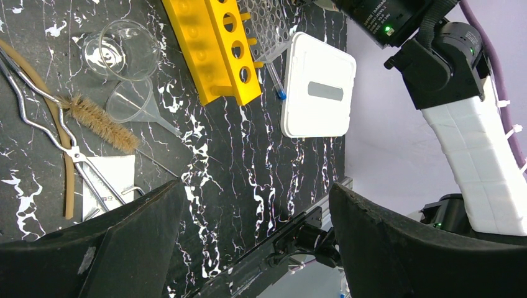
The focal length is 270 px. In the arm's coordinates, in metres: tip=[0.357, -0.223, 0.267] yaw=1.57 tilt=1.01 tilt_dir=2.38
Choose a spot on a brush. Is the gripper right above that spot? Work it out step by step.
Brush: pixel (84, 111)
Where the gripper would land: (103, 137)
Offset right in the image ~ -0.016 m
Offset up in the image ~ 0.030 m
Image right, in the arm's axes = (cos(yaw), sin(yaw)) = (cos(1.57), sin(1.57)) = (0.001, 1.000)
Image up, in the arm's axes = (-sin(yaw), cos(yaw)) = (-1.000, 0.001)
Move = offset right * image right + offset up * image up = -0.016 * (0.001, 1.000) + 0.030 * (-1.000, 0.001) = (-0.030, -0.016) m
Goal = tip + move = (0.357, -0.223) + (-0.030, -0.016) = (0.327, -0.239) m
Distance to move = sqrt((-0.030)**2 + (-0.016)**2) = 0.034 m
Lined up (within 0.02 m)? 0.034 >= 0.02, so no
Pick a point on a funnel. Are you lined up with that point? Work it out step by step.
Funnel: pixel (130, 105)
Where the gripper would land: (103, 137)
Offset right in the image ~ 0.040 m
Offset up in the image ~ 0.034 m
Image right, in the arm's axes = (cos(yaw), sin(yaw)) = (cos(1.57), sin(1.57)) = (0.001, 1.000)
Image up, in the arm's axes = (-sin(yaw), cos(yaw)) = (-1.000, 0.001)
Move = offset right * image right + offset up * image up = 0.040 * (0.001, 1.000) + 0.034 * (-1.000, 0.001) = (-0.034, 0.040) m
Goal = tip + move = (0.357, -0.223) + (-0.034, 0.040) = (0.323, -0.183) m
Distance to move = sqrt((-0.034)**2 + 0.040**2) = 0.052 m
Lined up (within 0.02 m)? 0.052 >= 0.02, so no
